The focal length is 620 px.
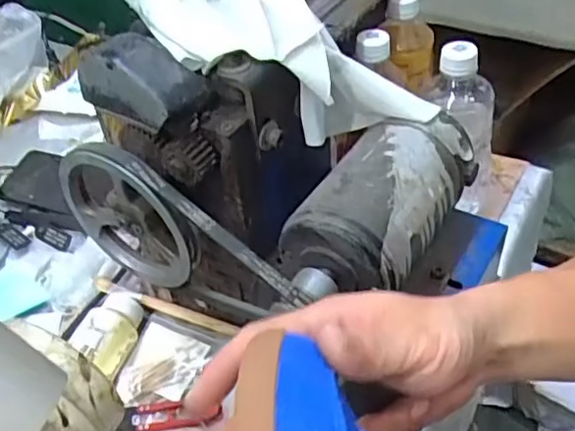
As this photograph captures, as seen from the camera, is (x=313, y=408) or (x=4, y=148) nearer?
(x=313, y=408)

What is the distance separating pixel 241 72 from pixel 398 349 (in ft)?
0.715

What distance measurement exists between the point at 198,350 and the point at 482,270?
0.239m

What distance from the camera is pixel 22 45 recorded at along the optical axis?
81.0 centimetres

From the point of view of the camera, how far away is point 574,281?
370mm

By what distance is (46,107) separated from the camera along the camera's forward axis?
0.839m

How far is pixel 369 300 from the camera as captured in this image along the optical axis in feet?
1.013

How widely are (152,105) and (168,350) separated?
0.238 m

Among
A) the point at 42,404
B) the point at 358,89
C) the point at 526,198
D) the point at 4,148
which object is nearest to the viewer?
the point at 42,404

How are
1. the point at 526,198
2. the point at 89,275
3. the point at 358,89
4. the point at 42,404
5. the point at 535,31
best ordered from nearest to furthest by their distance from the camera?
the point at 42,404 < the point at 358,89 < the point at 89,275 < the point at 526,198 < the point at 535,31

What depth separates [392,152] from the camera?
0.441m

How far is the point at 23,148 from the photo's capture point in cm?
79.3

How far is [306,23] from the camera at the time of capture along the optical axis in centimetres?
42.6

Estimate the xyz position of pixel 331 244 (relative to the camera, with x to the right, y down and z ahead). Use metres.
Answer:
(0.028, 0.019, 0.402)

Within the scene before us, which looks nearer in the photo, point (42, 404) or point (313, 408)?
point (42, 404)

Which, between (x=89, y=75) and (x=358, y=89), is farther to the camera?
(x=358, y=89)

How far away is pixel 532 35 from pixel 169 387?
859mm

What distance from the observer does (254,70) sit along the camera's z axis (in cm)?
41.2

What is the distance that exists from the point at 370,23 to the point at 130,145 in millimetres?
255

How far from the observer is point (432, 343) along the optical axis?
28.3 centimetres

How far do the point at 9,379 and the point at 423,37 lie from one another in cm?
57.3

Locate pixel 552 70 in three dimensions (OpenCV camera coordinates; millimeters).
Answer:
(510, -279, 1208)

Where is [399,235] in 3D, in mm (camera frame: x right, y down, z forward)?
(73, 13, 405)
